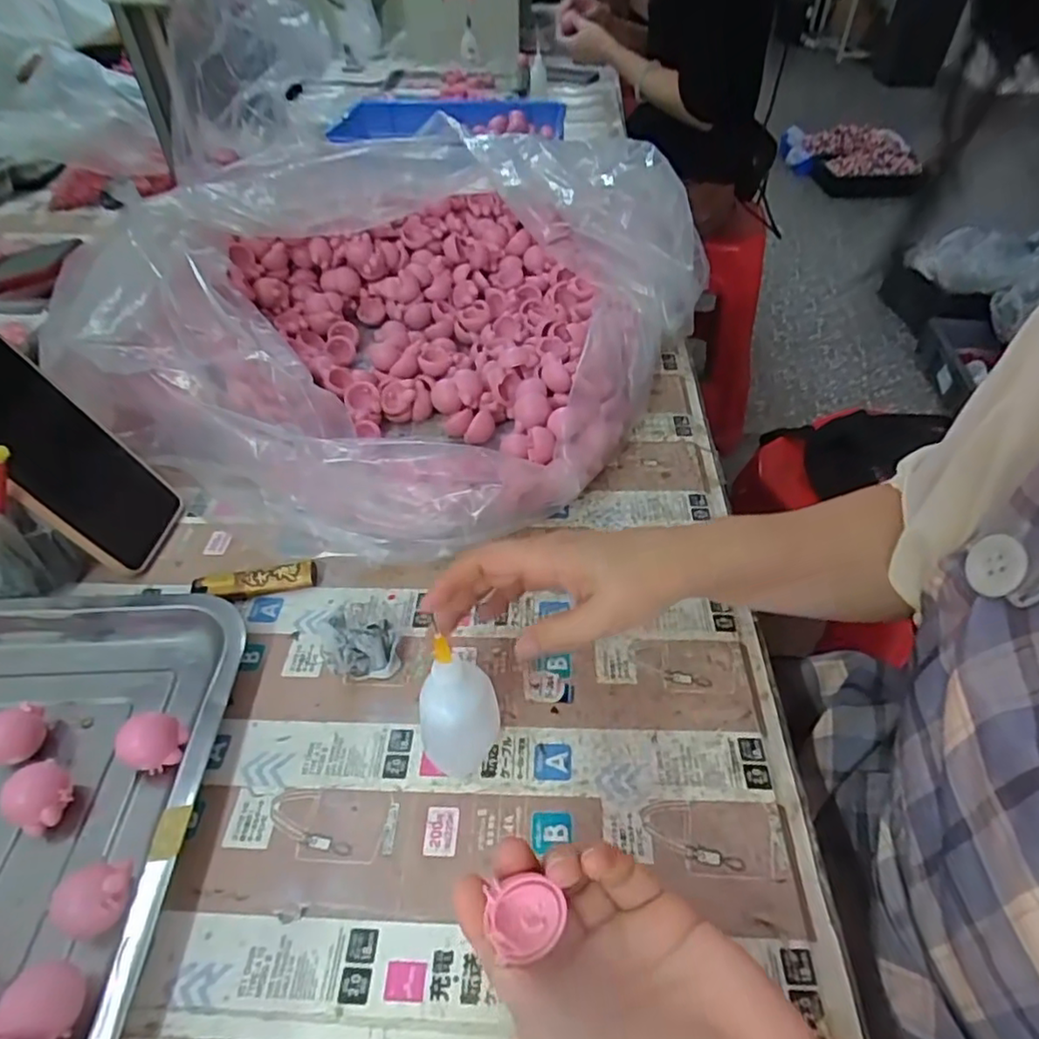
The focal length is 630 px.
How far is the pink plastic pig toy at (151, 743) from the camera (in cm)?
34.5
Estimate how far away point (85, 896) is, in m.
0.275
